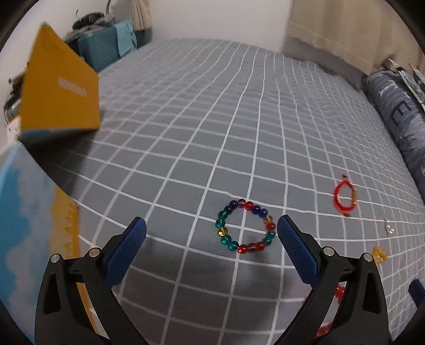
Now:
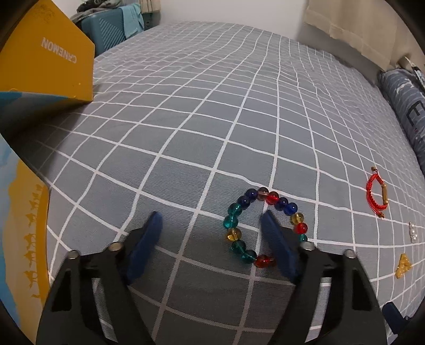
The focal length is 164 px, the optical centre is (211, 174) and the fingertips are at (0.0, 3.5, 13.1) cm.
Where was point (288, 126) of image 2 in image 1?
[264, 149]
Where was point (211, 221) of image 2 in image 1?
[207, 223]
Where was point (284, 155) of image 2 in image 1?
[259, 174]
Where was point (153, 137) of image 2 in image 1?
[160, 165]
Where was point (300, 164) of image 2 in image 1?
[271, 180]
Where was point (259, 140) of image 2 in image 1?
[240, 163]
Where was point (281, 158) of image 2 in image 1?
[256, 177]
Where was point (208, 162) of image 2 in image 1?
[202, 183]
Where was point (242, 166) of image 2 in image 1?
[226, 185]
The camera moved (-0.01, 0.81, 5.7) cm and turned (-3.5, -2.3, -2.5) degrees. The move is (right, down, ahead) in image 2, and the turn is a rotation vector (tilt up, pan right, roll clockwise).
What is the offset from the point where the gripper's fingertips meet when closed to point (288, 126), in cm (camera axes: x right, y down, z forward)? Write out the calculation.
In image 1: (264, 149)
Lens distortion: too large to triangulate
Estimated depth: about 18.4 cm
Right of the camera: about 9.7 cm
Down from the camera: about -6.0 cm
Offset = (right, down, depth) - fingertips = (9.7, -6.0, 18.4) - (0.0, 3.5, 13.1) = (9.7, -9.5, 5.3) cm
Is that point where the fingertips would close? no
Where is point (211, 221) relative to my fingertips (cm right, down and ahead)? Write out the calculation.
In image 1: (207, 223)
Lens distortion: small
With the camera's turn undone = (207, 223) rotated by (3.5, 2.3, 2.5) degrees = (212, 212)
Shift in y = 212 - 221 = -9 px, too small to triangulate
Estimated depth: about 10.8 cm
Right of the camera = (x - centre x) * depth / focal length = (211 - 211) * 10.8 / 164 = 0.0 cm
Down from the camera = (y - centre y) * depth / focal length = (221 - 174) * 10.8 / 164 = 3.1 cm
Offset = (right, down, depth) - fingertips = (0.0, 3.1, 10.8) - (0.0, 3.5, 13.1) = (0.0, -0.4, -2.3) cm
Is that point where the fingertips would close? yes
